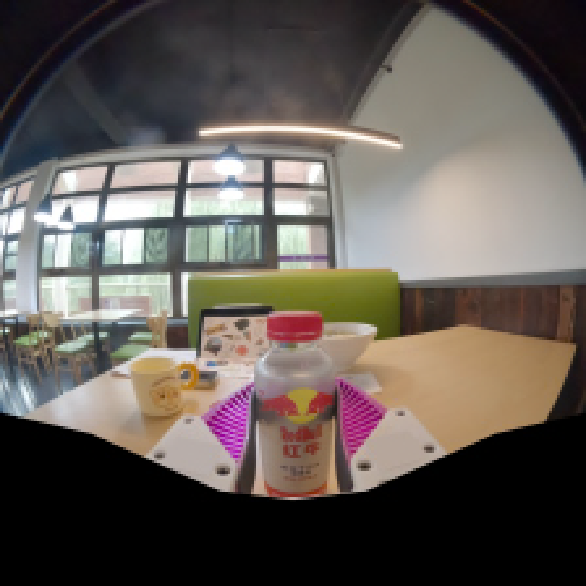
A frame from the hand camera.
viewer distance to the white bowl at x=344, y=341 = 17.8 inches
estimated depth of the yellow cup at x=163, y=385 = 11.3 inches
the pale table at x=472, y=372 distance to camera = 14.3 inches
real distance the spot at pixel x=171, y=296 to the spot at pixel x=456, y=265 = 121.9 inches
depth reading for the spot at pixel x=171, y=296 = 108.0 inches
